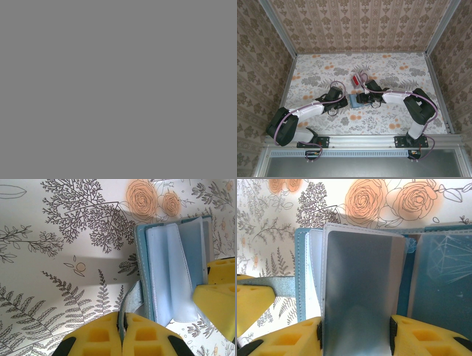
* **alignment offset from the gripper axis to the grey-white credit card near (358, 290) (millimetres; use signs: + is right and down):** 1, -26
